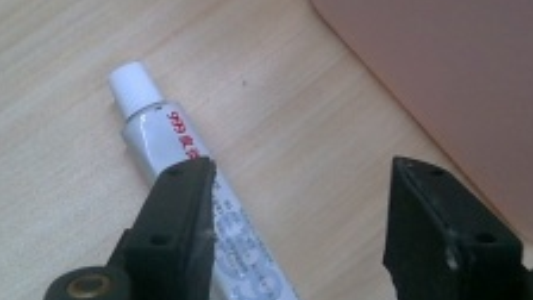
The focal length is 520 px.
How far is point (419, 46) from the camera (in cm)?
16.6
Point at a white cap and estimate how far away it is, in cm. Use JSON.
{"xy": [134, 89], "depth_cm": 17.0}
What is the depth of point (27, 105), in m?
0.176
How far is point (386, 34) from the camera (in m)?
0.175
